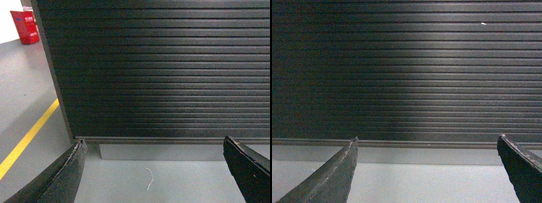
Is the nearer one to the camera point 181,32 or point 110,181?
point 181,32

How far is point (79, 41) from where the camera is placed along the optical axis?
47.2 centimetres

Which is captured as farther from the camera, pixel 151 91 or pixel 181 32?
pixel 151 91

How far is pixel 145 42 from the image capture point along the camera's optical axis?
468 millimetres

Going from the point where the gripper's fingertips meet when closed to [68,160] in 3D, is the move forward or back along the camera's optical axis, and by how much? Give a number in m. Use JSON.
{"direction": "back", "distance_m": 0.021}

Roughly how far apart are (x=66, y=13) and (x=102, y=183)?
1.988 ft

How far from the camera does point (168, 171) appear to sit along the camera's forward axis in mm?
717

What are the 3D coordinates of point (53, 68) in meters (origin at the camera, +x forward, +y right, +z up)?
(0.515, -0.264, 0.111)

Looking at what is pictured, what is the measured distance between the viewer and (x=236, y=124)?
605 mm

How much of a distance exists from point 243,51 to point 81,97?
514mm

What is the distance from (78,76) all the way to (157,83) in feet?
0.812

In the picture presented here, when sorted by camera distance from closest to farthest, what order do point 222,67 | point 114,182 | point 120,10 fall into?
point 120,10
point 222,67
point 114,182

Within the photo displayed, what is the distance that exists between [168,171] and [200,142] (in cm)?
19.5

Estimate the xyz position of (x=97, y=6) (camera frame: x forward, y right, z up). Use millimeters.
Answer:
(428, -107, 251)

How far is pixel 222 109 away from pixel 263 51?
207mm

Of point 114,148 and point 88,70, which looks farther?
point 114,148

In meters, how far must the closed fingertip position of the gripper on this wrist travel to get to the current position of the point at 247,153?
0.048

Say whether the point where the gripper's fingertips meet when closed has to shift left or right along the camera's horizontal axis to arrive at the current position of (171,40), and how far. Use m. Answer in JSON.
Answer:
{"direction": "right", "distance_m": 0.081}

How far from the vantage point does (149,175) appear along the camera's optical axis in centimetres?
70.4

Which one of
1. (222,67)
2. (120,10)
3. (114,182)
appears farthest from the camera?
(114,182)

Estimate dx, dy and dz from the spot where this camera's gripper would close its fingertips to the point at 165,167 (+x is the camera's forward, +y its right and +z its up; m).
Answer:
(0.634, 0.108, -0.254)

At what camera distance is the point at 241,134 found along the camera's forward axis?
628mm

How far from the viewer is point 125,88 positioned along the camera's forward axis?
21.37 inches

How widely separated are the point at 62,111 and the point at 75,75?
0.158 m

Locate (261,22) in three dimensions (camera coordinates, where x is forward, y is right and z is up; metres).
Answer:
(0.440, 0.325, 0.216)

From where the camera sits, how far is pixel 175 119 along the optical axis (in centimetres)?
59.8

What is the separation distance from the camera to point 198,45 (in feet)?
1.556
